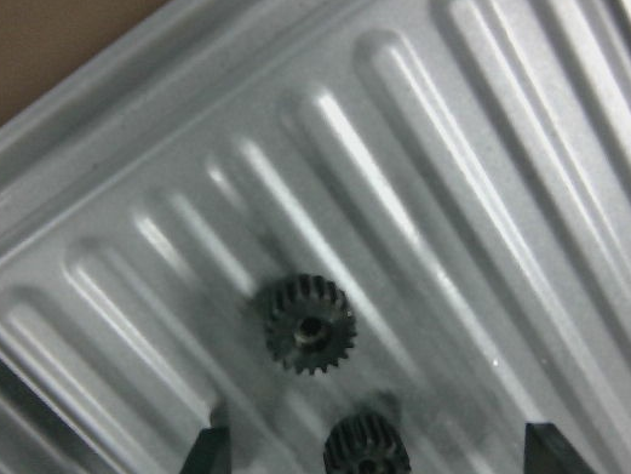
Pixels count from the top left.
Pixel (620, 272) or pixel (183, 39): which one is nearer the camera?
pixel (183, 39)
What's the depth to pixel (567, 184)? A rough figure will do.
13 cm
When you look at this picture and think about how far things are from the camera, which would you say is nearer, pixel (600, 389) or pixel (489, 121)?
pixel (489, 121)
